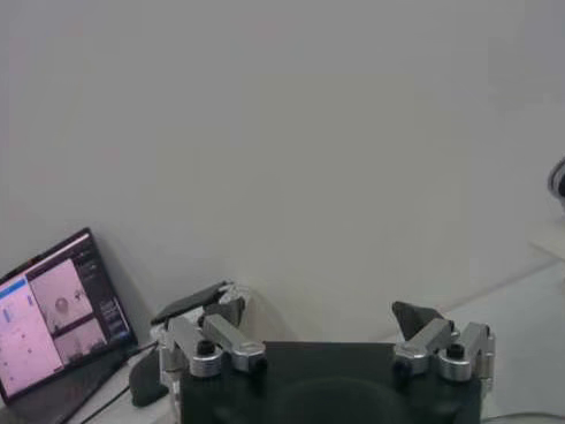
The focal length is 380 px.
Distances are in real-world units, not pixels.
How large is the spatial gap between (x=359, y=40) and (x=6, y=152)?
2.338 ft

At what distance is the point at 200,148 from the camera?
69.2 cm

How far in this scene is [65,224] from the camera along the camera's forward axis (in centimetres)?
78.6

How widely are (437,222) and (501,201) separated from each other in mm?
107

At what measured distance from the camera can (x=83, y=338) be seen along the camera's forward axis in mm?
779

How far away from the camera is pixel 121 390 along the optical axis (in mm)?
550

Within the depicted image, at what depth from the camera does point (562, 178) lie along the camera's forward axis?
0.382m

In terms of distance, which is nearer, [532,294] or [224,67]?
[532,294]

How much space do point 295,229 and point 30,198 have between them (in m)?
0.545

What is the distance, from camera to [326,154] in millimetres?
647

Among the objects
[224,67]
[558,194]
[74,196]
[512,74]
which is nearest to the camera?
[558,194]

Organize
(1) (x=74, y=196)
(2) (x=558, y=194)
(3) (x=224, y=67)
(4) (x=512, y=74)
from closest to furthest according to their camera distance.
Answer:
(2) (x=558, y=194) < (4) (x=512, y=74) < (3) (x=224, y=67) < (1) (x=74, y=196)

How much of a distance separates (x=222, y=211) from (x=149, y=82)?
26.4 cm

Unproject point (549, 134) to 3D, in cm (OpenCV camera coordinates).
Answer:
(42.1, -12.2, 56.8)

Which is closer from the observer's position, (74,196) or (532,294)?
(532,294)

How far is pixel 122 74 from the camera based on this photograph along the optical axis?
0.698 meters

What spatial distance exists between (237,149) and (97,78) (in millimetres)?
292

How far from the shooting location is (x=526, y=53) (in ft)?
1.807

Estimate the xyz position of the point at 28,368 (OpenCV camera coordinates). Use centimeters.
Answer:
(-53.6, 32.9, 82.6)

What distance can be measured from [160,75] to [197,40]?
0.090 metres

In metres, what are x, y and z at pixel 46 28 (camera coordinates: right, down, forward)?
(-0.430, -0.335, 0.714)

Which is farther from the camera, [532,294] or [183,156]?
[183,156]

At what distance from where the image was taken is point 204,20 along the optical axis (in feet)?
2.128
